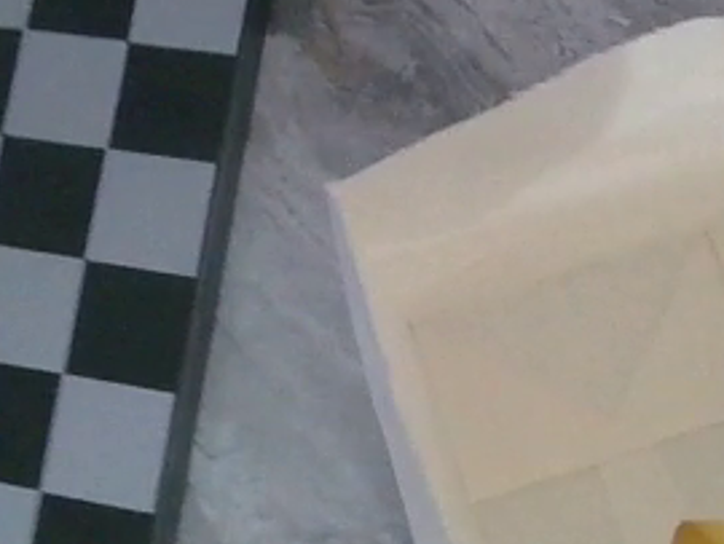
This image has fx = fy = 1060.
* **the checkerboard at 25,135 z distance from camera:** 0.368 m.
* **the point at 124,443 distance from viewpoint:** 0.354 m.
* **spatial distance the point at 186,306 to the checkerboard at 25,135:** 0.086 m.
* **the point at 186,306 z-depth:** 0.358 m.
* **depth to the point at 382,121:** 0.401 m.
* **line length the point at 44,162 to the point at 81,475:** 0.110 m.
